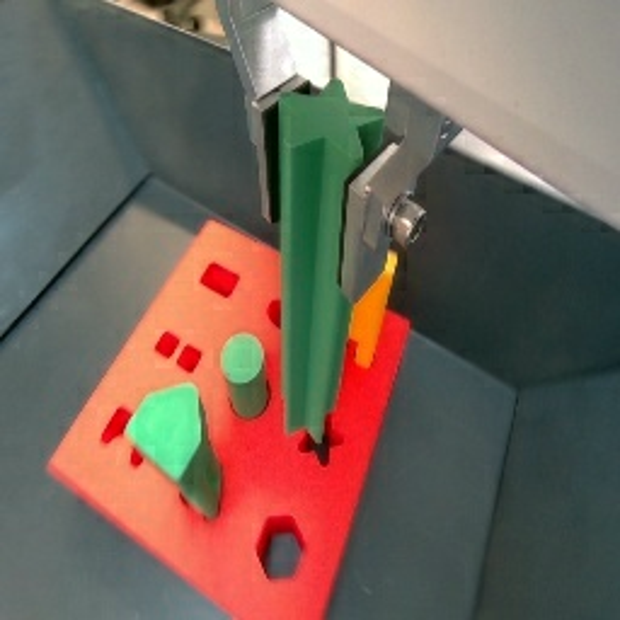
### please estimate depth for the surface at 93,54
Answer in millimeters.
approx. 468mm

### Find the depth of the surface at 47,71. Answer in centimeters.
approx. 44.7cm

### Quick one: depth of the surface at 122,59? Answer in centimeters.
approx. 45.0cm

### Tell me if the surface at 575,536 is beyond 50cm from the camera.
no

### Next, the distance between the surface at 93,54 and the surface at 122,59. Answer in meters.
approx. 0.051m

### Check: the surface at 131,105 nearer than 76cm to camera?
yes

